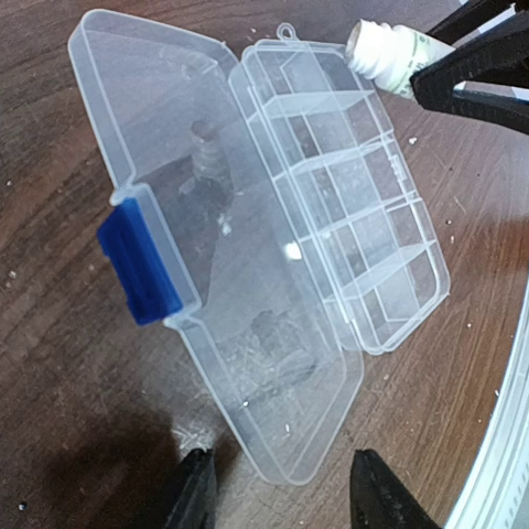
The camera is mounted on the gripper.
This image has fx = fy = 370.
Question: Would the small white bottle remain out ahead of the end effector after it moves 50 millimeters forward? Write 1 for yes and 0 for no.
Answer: 1

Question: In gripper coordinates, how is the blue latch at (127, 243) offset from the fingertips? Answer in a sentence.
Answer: Relative to the jaws and in their own frame, the blue latch at (127, 243) is 31 millimeters to the left, 64 millimeters up and 2 millimeters forward.

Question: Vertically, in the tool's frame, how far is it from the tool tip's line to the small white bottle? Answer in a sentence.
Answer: On the wrist cam picture, the small white bottle is away from where the fingers aim, vertically, by 114 millimeters up.

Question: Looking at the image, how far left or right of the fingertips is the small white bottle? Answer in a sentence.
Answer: Measured left/right from the fingertips, the small white bottle sits 39 millimeters to the right.

